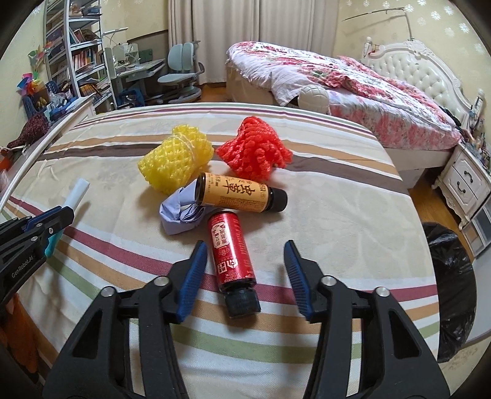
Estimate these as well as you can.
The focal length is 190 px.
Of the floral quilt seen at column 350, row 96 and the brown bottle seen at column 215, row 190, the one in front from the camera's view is the brown bottle.
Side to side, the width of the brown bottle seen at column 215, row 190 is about 0.022 meters.
